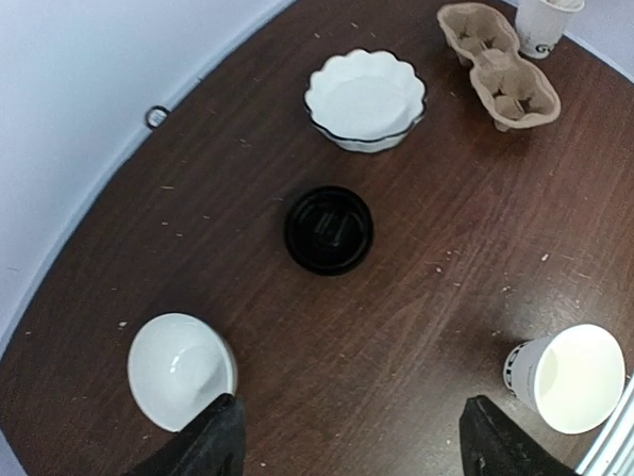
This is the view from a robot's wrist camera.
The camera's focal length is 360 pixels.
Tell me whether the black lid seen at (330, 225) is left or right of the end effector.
left

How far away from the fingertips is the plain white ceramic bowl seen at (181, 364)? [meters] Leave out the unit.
0.315

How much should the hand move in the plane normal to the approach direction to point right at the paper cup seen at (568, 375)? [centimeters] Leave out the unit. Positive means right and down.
[16.8, 10.9]

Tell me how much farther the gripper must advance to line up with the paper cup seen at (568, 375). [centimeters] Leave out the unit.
10.0

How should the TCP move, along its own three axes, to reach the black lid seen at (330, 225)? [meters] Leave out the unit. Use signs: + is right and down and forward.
[-0.024, 0.060, 0.276]

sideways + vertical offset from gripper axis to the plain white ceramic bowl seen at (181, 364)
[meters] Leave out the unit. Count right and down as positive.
[-0.182, 0.181]

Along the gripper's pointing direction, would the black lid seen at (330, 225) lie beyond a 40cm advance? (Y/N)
N

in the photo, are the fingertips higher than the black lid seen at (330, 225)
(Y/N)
N

